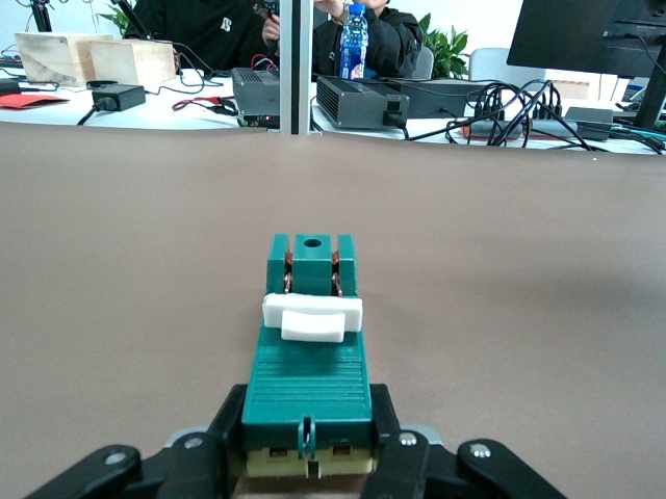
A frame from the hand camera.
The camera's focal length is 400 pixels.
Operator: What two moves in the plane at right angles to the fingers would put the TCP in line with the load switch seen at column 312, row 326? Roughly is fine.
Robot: Right: 0 cm and up: 4 cm
